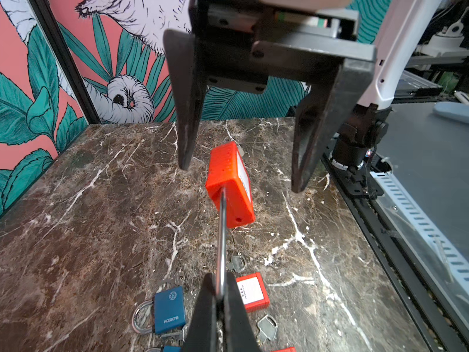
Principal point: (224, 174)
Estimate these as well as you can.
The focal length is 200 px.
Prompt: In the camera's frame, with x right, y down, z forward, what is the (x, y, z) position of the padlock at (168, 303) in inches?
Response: (-2.8, 6.7, 10.6)

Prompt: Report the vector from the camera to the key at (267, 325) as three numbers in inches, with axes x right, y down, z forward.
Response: (2.5, 7.5, 10.2)

